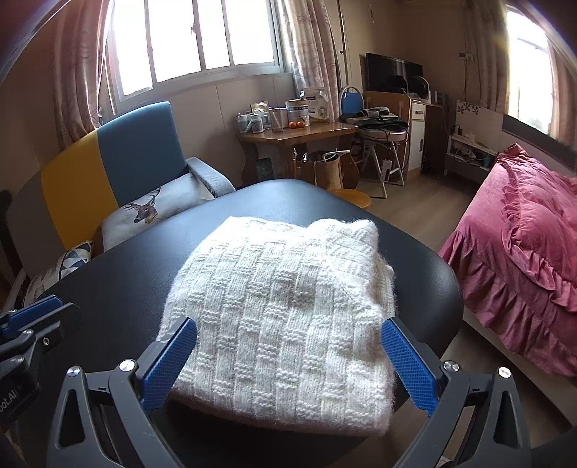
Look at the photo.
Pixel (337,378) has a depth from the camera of 13.6 cm.
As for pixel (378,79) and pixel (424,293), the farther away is pixel (378,79).
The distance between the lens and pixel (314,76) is 102.9 cm.
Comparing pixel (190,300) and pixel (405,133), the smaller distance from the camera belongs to pixel (190,300).
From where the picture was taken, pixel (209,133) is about 110.1 cm away.
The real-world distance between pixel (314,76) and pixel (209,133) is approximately 72.2 cm.
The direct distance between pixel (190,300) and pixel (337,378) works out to 13.8 cm.
